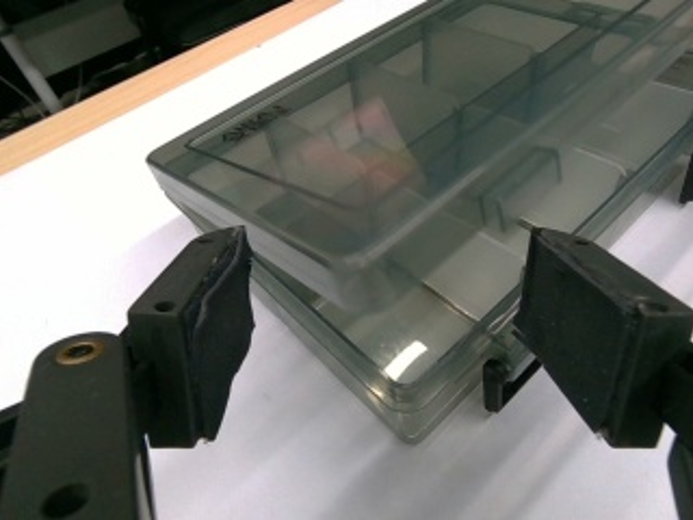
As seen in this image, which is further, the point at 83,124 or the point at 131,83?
the point at 131,83

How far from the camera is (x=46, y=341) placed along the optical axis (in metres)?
0.187

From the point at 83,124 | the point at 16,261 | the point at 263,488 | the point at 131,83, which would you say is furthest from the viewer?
the point at 131,83

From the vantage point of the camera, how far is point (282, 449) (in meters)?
0.143

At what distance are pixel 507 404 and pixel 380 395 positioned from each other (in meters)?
0.052

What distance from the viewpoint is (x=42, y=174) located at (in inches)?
10.68

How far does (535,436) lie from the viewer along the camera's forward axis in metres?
0.133

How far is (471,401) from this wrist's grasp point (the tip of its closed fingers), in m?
0.058

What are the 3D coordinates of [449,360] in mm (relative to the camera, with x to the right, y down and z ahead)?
(24, 24, 110)

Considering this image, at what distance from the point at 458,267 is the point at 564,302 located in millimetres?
92

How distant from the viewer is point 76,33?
1371 mm

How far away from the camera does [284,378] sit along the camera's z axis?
0.159 meters

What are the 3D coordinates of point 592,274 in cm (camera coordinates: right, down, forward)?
(4.1, 0.2, 7.7)

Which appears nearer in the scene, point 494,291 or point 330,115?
point 494,291

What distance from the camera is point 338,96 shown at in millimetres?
204

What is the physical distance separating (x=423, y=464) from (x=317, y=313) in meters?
0.057

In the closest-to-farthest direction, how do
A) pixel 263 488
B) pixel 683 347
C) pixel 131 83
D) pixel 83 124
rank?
pixel 683 347
pixel 263 488
pixel 83 124
pixel 131 83

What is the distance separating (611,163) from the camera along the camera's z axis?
0.141m

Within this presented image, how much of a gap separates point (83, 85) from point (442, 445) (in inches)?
79.07

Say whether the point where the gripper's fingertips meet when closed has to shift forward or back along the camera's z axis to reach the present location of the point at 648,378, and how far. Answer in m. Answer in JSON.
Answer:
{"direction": "back", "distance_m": 0.046}

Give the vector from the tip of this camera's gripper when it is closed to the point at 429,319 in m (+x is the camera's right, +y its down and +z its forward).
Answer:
(0.017, 0.019, 0.052)

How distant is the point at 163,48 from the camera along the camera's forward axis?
1045 millimetres

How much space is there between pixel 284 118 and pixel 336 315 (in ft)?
0.282

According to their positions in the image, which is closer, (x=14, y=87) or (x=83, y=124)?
(x=83, y=124)

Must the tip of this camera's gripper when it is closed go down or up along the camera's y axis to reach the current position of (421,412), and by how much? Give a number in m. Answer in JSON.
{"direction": "down", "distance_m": 0.038}

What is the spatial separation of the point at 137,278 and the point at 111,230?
0.131 ft

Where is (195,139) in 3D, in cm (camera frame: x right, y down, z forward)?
(-5.9, -4.7, 18.5)
